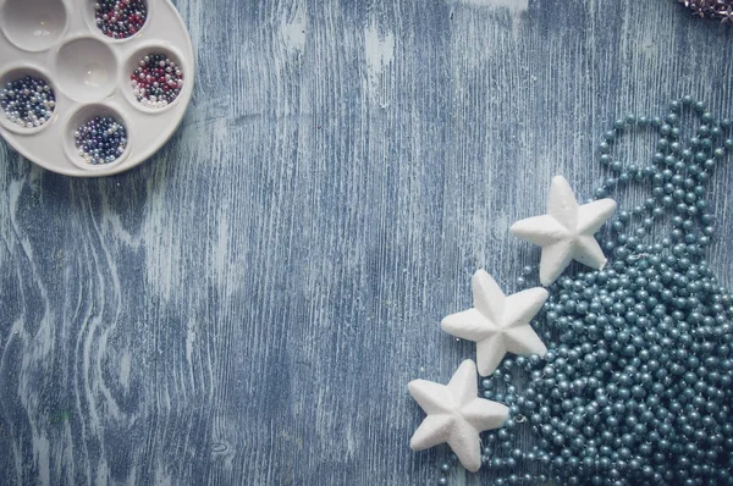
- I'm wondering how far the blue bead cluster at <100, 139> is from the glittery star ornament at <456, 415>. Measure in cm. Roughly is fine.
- 24 centimetres.
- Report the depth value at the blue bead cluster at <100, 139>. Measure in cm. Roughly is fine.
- 52 centimetres.
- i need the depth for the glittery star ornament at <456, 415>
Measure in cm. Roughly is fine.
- 51 centimetres.
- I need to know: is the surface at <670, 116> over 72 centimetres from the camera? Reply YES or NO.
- NO.
